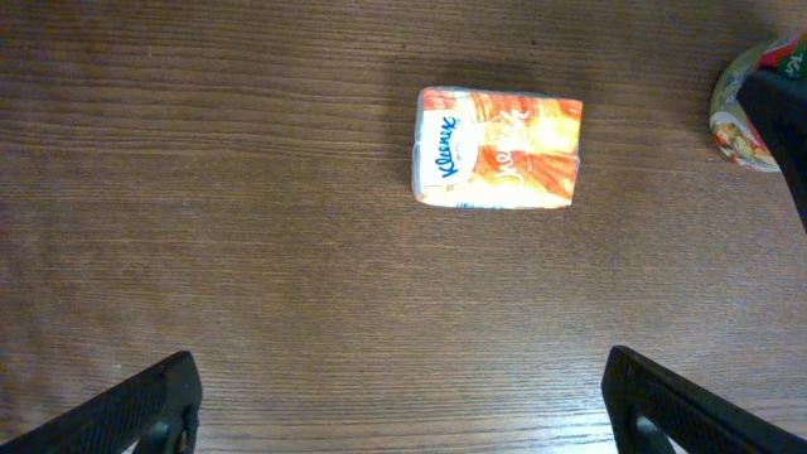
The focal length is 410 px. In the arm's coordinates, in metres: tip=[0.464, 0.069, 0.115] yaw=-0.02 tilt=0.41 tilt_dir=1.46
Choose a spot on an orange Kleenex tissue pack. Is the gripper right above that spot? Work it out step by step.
Orange Kleenex tissue pack: at (497, 139)
Spot straight below the gripper: (392, 279)
Error right in the image ≈ 0.047 m
Error up in the image ≈ 0.070 m
Image right, in the arm's axes = (cos(yaw), sin(yaw)) = (cos(-0.02), sin(-0.02)) = (1.000, -0.020)
Image up, in the arm's axes = (-sin(yaw), cos(yaw)) = (0.020, 1.000)
Move = error right × image right + error up × image up = 0.047 × (1.000, -0.020) + 0.070 × (0.020, 1.000) = (0.048, 0.069) m
Goal = tip + move = (0.464, 0.069) + (0.048, 0.069) = (0.512, 0.138) m
Length of the move = √(0.048² + 0.069²) = 0.084 m
Lined up (within 0.02 m)? 0.084 ≥ 0.02, so no
